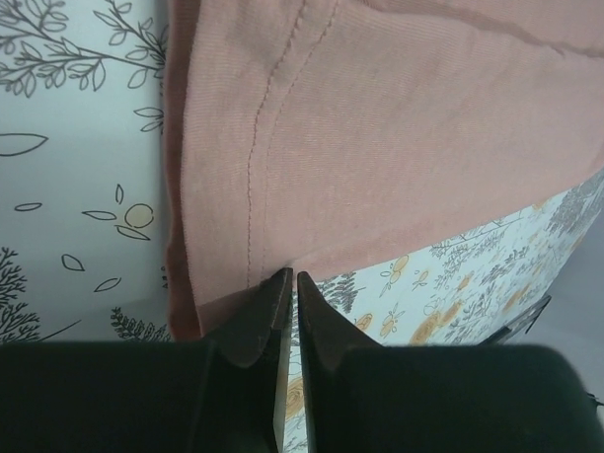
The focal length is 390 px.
1. From this vantage point, how far off is the surface at (164, 273)? Round it.
11 centimetres, roughly.
2. Which sits in front relative to the camera, the surface at (139, 42) or the surface at (88, 298)?
It looks like the surface at (139, 42) is nearer.
3. Who's closer to the camera, the surface at (412, 34) or the surface at (37, 326)?
the surface at (37, 326)
4. Please determine whether the surface at (108, 285) is closer to the camera than the surface at (40, 398). Yes or no?
No.
5. Taking depth into account, what's the distance between the surface at (164, 273) and the surface at (37, 326)? Round it.
Around 3 centimetres.
6. Length of the straight line joining the surface at (139, 42) and the surface at (40, 398)? Round it.
roughly 7 centimetres
7. Let me check the distance from the surface at (412, 34) to the surface at (108, 285). Round it.
They're about 11 centimetres apart.
